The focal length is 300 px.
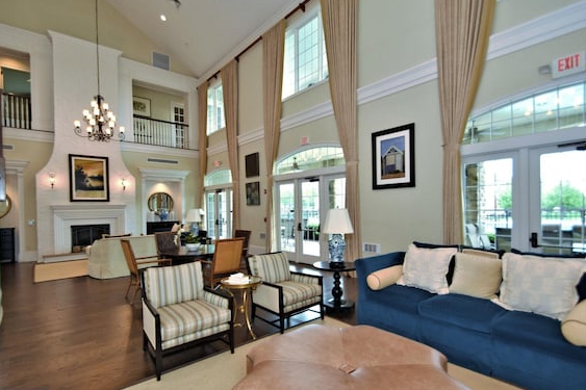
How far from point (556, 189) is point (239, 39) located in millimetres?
8417

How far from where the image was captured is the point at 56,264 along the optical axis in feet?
26.7

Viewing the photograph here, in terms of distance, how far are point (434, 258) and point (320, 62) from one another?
5.16 metres

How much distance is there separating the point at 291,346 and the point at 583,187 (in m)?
3.67

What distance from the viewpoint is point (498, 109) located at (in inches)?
156

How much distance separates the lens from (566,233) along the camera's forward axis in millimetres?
3394

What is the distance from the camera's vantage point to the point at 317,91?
673 centimetres

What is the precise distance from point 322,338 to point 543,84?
155 inches

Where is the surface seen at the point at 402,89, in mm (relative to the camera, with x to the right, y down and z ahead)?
(1878, -1797, 5050)

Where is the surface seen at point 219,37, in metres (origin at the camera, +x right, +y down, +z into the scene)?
(-2.20, -4.74, 9.14)

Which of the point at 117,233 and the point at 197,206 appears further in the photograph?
the point at 197,206

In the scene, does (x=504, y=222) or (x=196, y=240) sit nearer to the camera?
(x=504, y=222)

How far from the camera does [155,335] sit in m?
2.58

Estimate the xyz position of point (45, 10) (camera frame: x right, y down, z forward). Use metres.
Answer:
(-7.27, -5.43, 9.15)

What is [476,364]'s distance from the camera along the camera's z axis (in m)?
2.49

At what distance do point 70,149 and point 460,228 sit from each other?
10.3m

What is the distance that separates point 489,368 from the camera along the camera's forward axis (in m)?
2.41

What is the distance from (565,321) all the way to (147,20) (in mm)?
12294

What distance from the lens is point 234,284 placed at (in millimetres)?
3341

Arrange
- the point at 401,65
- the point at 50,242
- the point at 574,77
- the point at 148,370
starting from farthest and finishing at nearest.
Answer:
1. the point at 50,242
2. the point at 401,65
3. the point at 574,77
4. the point at 148,370

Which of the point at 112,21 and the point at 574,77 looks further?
the point at 112,21

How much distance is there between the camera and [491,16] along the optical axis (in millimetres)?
3878

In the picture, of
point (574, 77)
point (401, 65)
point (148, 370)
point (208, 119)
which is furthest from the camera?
point (208, 119)
